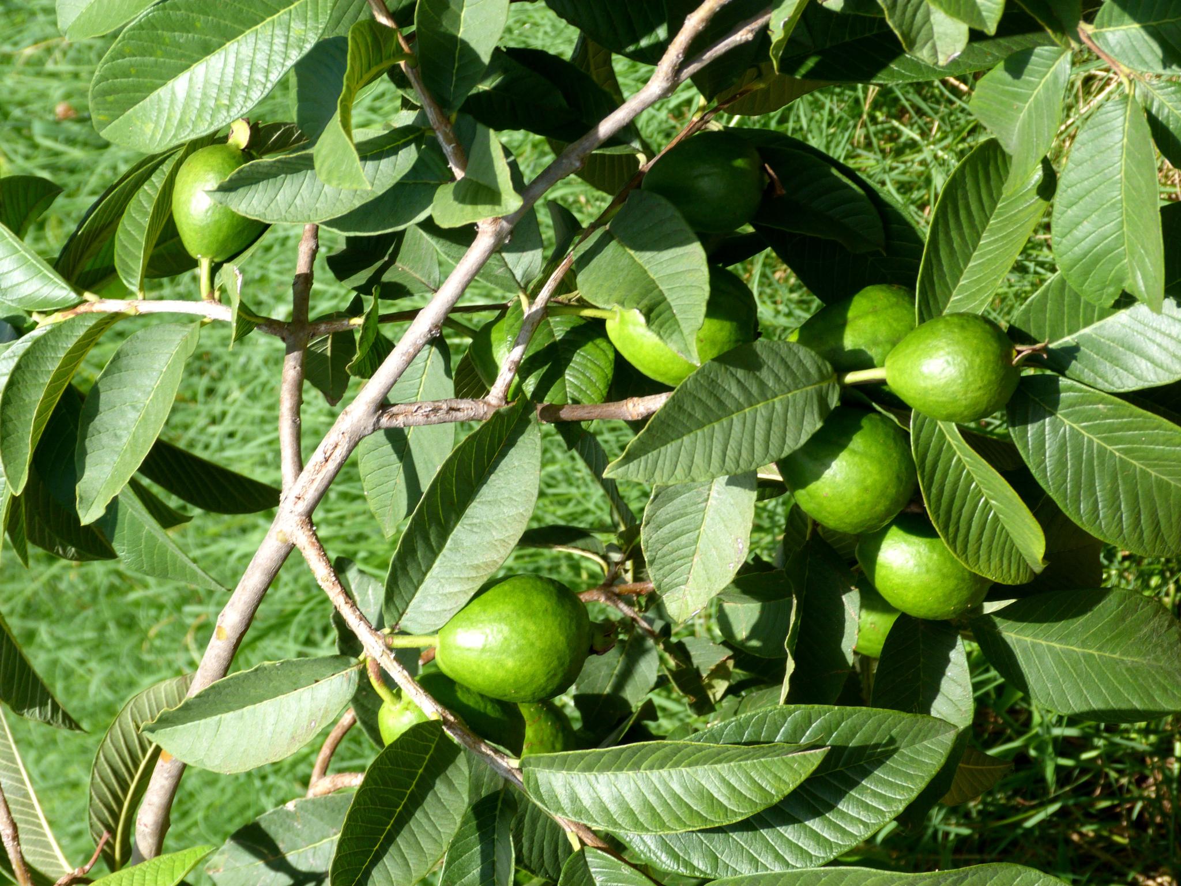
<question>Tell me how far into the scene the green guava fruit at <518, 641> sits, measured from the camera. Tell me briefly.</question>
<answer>Looks like 48.6 cm.</answer>
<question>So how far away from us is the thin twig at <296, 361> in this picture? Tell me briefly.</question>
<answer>55.5 cm.</answer>
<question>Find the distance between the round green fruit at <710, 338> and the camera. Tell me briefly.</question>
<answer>The depth is 50.2 cm.</answer>
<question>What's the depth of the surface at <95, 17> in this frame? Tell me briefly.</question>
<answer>Looks like 47.3 cm.</answer>
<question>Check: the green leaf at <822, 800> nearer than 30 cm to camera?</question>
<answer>nope</answer>
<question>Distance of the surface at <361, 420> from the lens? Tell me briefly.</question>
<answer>The camera is 49.9 cm from the surface at <361, 420>.</answer>
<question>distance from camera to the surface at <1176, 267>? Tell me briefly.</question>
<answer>Somewhere near 47.2 cm.</answer>
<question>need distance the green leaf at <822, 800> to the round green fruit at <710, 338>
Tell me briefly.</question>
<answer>Just about 15.6 cm.</answer>
